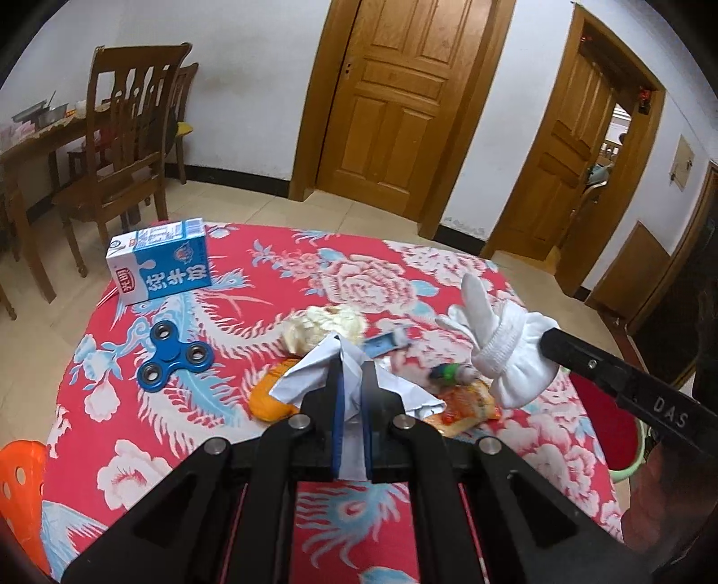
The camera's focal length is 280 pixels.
| the blue fidget spinner near 173,355 distance from viewpoint | 18.7 cm |
| the pale crumpled ball near 323,326 distance from viewpoint | 19.3 cm |
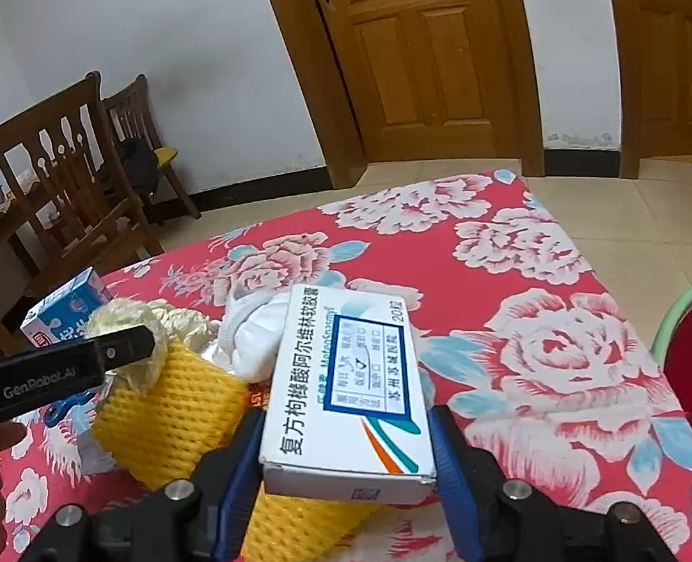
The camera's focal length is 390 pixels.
| the white medicine box near 351,390 distance from viewpoint | 11.7 cm |
| the point at 595,476 distance from viewpoint | 13.7 cm |
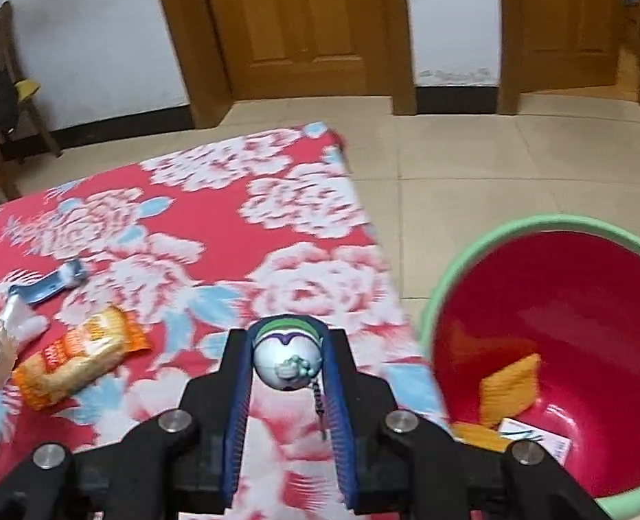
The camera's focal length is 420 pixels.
| the green cap near 288,356 distance from viewpoint | 10.9 cm |
| the point at 610,101 distance from viewpoint | 161.0 cm |
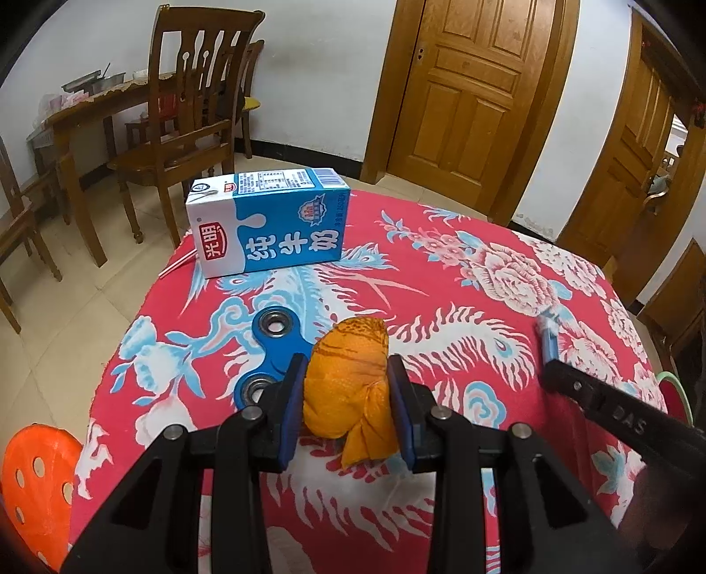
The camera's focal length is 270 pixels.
| the red flowered tablecloth near 463,283 distance from viewpoint | 21.9 cm |
| the point at 152,430 distance from viewpoint | 10.1 cm |
